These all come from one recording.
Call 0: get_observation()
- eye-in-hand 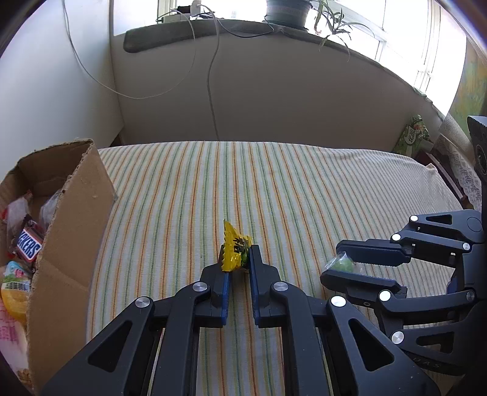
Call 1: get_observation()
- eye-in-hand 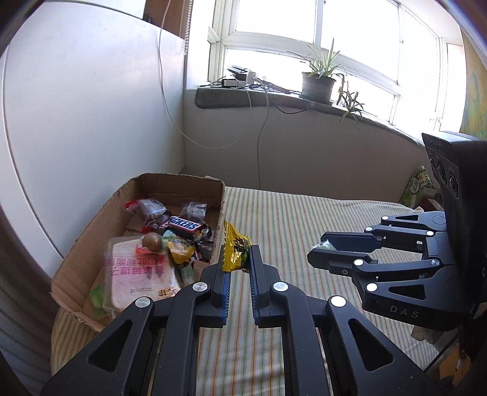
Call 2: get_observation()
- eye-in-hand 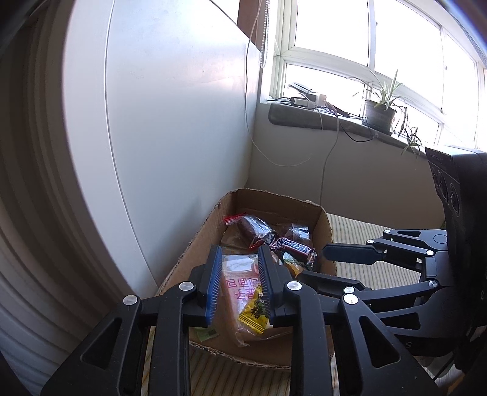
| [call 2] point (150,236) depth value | 196 millimetres |
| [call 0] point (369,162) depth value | 228 millimetres |
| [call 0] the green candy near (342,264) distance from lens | 110 millimetres |
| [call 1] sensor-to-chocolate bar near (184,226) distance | 230 millimetres |
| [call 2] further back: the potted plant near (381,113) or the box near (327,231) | the potted plant |
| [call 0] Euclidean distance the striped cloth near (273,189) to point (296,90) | 454 millimetres |
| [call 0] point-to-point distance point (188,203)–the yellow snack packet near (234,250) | 73 millimetres |
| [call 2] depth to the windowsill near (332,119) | 565 millimetres |
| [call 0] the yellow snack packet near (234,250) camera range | 99 millimetres |
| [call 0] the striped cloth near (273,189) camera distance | 175 millimetres |
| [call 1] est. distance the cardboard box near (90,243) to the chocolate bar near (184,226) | 135 millimetres |
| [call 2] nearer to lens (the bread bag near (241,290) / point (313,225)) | the bread bag near (241,290) |
